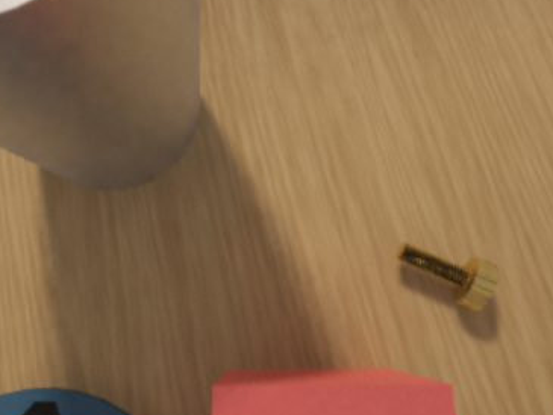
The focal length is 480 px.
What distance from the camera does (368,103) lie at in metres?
0.163

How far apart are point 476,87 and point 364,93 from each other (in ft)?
0.125

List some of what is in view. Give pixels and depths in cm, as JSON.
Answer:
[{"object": "cup", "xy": [20, 50], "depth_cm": 6.3}, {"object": "bolt", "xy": [467, 279], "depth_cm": 13.9}]

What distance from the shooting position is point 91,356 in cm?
13.8

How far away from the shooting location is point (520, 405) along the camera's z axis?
14.0cm

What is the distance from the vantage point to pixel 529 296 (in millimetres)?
148

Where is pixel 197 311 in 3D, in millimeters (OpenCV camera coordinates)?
(-24, 31, 143)

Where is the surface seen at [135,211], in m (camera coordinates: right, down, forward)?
(-0.045, 0.001, 0.150)

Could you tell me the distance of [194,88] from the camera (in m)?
0.128

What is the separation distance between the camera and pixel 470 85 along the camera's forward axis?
6.53 inches

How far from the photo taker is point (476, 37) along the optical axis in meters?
0.171

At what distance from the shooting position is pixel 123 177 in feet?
0.451

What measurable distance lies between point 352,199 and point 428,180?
25mm
